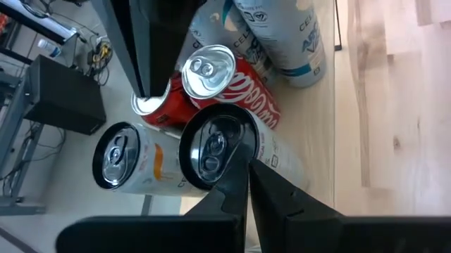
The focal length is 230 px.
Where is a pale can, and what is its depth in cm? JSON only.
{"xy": [135, 160], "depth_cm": 16.3}
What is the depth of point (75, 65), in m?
2.63
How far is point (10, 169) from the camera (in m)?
2.20
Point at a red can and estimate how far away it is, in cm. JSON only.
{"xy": [166, 111], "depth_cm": 21.8}
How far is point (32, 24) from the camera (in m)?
2.50
